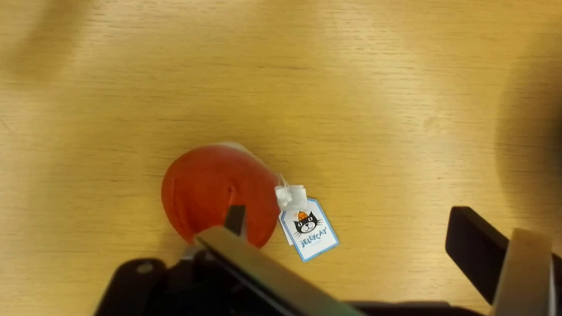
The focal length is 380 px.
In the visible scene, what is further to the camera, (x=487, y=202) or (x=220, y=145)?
(x=487, y=202)

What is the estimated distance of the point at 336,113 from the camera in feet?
0.973

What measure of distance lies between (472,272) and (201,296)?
0.101m

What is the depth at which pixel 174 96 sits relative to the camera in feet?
0.954

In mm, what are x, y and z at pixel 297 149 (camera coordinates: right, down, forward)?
(13, -7, 295)

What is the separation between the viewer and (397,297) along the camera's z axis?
29.6 centimetres

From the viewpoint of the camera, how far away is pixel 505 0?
306mm

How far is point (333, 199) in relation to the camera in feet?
0.968

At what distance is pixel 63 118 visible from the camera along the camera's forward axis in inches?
11.28

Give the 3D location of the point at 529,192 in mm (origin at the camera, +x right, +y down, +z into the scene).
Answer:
(199, 28, 302)

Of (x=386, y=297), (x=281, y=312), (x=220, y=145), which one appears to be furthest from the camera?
(x=386, y=297)

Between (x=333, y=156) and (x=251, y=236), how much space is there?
0.100 m

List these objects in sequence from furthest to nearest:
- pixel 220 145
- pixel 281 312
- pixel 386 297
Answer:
pixel 386 297 → pixel 220 145 → pixel 281 312

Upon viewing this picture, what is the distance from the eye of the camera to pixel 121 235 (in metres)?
0.287

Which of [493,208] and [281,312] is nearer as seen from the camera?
[281,312]

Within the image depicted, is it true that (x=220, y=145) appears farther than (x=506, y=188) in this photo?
No

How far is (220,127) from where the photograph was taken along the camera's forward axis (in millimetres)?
292

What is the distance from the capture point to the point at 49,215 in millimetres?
284

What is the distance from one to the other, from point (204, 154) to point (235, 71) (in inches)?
3.27

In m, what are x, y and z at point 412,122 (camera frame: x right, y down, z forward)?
(0.104, -0.028, 0.300)

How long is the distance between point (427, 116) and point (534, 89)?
9.0cm

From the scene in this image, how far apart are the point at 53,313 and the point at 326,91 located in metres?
0.270

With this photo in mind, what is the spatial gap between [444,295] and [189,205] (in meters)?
0.213
